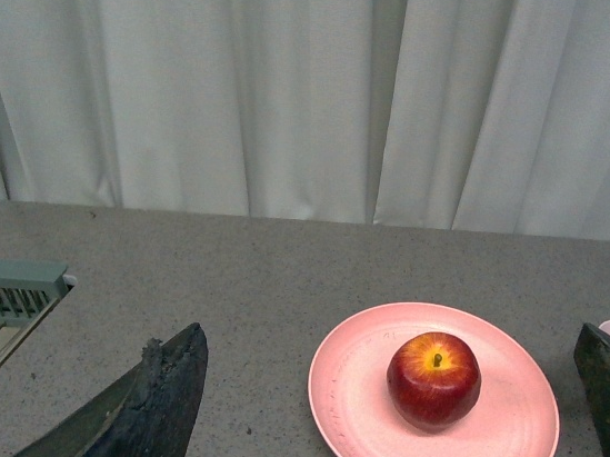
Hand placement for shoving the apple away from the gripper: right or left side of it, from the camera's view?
Left
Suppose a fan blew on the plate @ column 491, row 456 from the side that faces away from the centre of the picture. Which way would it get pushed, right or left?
Left
